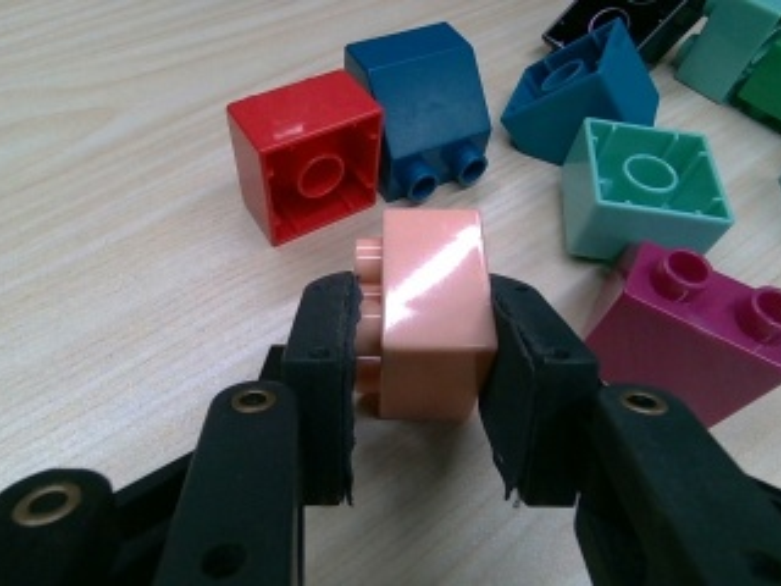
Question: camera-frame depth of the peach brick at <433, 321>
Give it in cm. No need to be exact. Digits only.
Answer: 9

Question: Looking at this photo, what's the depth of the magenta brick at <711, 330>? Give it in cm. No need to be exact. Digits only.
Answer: 9

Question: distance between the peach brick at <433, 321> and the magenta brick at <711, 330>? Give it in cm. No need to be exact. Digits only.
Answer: 5

